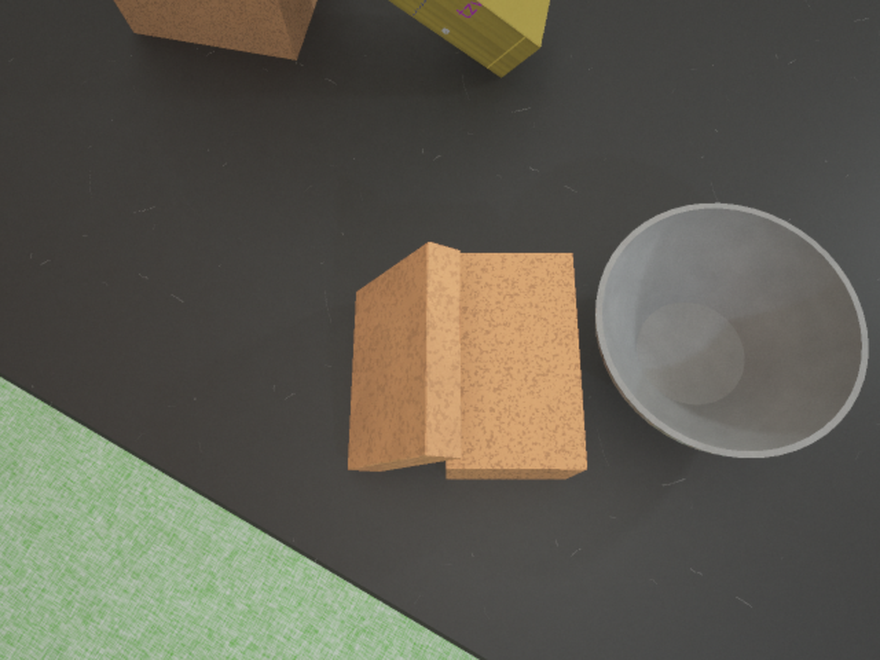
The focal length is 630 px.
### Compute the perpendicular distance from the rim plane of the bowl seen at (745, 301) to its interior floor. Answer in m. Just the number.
0.047

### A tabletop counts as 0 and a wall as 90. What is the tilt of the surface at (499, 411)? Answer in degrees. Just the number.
0

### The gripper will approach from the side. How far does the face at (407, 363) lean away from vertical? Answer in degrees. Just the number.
34

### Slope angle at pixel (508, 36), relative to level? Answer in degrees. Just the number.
90

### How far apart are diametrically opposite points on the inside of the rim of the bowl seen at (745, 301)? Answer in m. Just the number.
0.111

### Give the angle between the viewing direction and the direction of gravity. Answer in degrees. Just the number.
18

